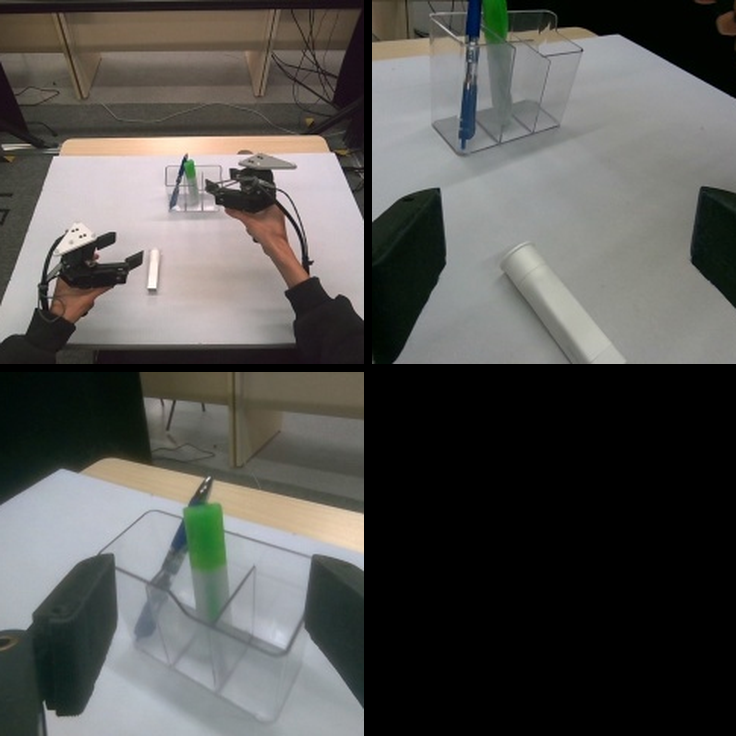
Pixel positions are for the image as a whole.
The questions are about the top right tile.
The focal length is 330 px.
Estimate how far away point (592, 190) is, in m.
0.297
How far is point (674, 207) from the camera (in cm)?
30.5
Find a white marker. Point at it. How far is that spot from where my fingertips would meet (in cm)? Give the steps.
Where the fingertips would meet: pixel (573, 201), depth ≈ 11.2 cm
White marker: pixel (560, 308), depth ≈ 18.5 cm
Forward = object depth - fingertip depth = 18.5 - 11.2 = 7.3 cm
Right of the fingertips ≈ 0.0 cm
Down from the fingertips ≈ 6.5 cm
Straight-line distance = √(forward² + right² + down²) = √(7.3² + 0.0² + 6.5²) = 9.8 cm
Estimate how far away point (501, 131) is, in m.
0.305
